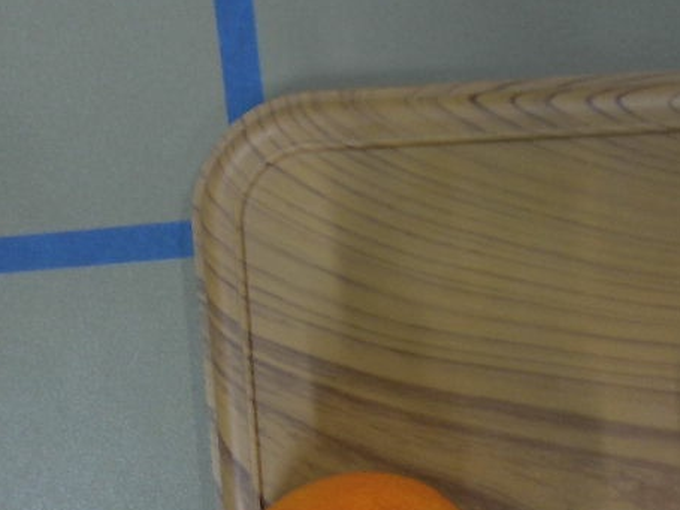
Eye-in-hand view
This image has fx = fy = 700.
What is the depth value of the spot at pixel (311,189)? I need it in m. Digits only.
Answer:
0.17
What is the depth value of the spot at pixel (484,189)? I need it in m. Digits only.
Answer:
0.17
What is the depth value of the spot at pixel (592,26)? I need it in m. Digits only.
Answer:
0.17
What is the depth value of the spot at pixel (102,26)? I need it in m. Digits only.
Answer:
0.17
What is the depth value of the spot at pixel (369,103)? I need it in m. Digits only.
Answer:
0.17
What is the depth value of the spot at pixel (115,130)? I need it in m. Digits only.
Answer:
0.18
